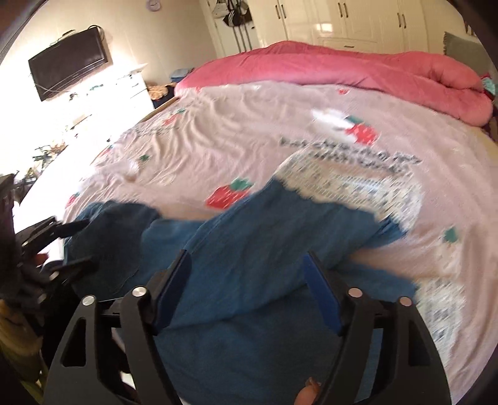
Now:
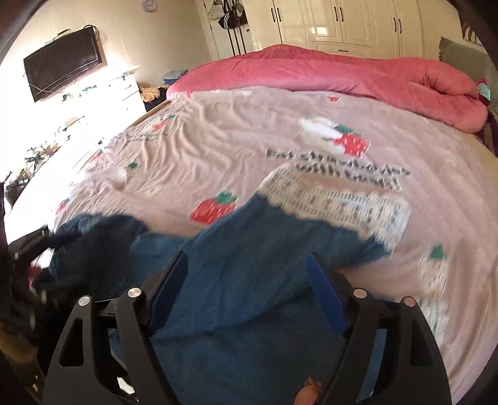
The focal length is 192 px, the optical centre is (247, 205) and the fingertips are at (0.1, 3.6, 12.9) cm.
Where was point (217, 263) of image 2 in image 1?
[233, 248]
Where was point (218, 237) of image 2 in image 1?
[235, 222]
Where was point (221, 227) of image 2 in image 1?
[237, 212]
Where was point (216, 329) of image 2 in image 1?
[235, 313]
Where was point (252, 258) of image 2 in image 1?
[270, 241]
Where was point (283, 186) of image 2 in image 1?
[299, 171]
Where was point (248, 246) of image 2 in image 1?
[265, 230]
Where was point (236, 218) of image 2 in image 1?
[253, 203]
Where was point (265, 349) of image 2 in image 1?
[285, 333]
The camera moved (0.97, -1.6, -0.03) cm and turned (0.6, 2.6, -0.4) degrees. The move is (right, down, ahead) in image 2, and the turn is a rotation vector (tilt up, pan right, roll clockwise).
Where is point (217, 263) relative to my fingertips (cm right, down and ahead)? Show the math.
Match in image 1: (233, 248)
Lens distortion: too large to triangulate
Depth ≈ 17.4 cm
Right of the camera ≈ -2.8 cm
Down from the camera ≈ 5.5 cm
From the fingertips = (right, down, depth) - fingertips = (-2.8, 5.5, 17.4) - (0.1, 3.6, 12.9) = (-2.9, 1.9, 4.5) cm
Would the fingertips close on that exact spot? no
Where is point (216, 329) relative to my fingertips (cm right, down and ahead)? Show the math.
Match in image 1: (235, 313)
Lens distortion: too large to triangulate
Depth ≈ 14.2 cm
Right of the camera ≈ -2.7 cm
Down from the camera ≈ 10.9 cm
From the fingertips = (right, down, depth) - fingertips = (-2.7, 10.9, 14.2) - (0.1, 3.6, 12.9) = (-2.8, 7.3, 1.3) cm
Would the fingertips close on that exact spot? no
